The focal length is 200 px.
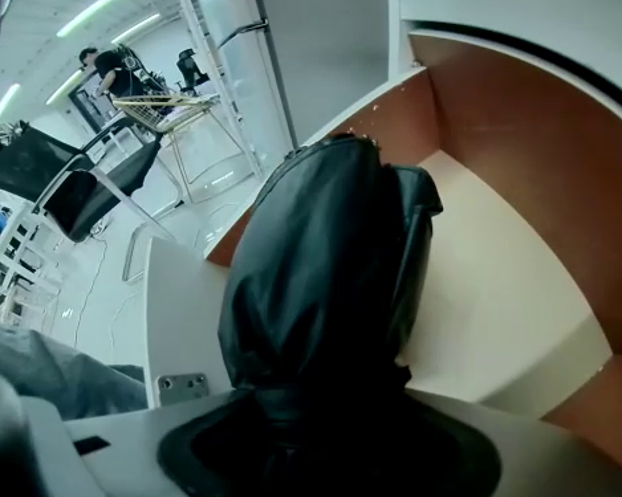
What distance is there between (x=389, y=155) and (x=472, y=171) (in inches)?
3.40

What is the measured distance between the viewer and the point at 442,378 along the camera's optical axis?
0.386 feet

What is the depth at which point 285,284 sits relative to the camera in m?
0.078

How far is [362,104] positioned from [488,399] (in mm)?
251

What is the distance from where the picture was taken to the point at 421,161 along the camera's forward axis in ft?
0.642

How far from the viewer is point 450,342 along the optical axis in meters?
0.126

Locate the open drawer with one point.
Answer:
(527,337)

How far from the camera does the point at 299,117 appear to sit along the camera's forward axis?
0.444 metres

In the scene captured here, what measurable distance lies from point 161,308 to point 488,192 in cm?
29.2

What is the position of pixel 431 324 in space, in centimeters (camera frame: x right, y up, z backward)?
(9.9, -5.9, -13.9)

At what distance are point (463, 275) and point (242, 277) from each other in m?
0.166

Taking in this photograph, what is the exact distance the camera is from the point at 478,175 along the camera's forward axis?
159 millimetres

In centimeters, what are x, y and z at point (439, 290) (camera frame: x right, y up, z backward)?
(10.8, -3.2, -14.6)

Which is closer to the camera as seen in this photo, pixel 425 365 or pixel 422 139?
pixel 425 365

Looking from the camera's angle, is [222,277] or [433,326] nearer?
[433,326]

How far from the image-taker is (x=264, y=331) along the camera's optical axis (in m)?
0.076

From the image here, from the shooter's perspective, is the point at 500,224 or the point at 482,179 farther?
the point at 482,179

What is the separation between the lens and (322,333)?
69mm

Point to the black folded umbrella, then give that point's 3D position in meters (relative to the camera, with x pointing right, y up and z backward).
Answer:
(317, 272), at (0.002, -0.009, -0.073)
